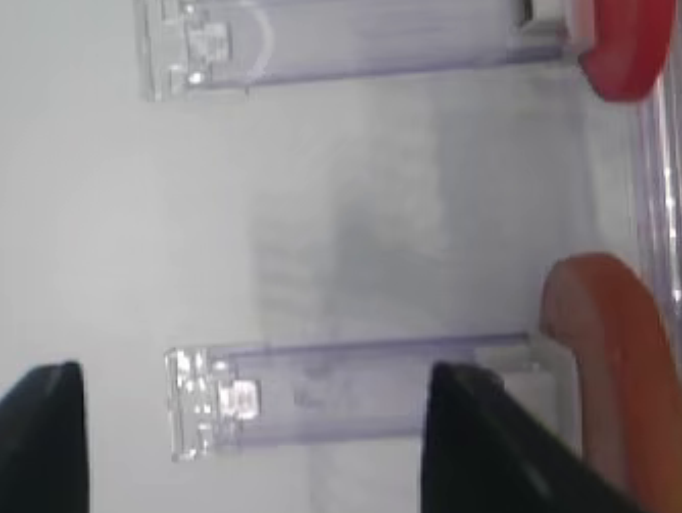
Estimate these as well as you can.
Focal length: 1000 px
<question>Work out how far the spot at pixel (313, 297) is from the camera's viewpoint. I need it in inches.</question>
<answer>About 13.9 in</answer>
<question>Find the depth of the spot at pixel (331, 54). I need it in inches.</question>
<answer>About 13.7 in</answer>
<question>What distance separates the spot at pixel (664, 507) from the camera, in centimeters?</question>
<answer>About 26.4 cm</answer>
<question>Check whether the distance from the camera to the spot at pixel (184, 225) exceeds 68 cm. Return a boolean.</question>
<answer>False</answer>
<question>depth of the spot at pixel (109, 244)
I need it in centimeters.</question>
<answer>About 34.9 cm</answer>
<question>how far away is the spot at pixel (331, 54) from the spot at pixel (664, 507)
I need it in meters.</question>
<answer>About 0.176 m</answer>
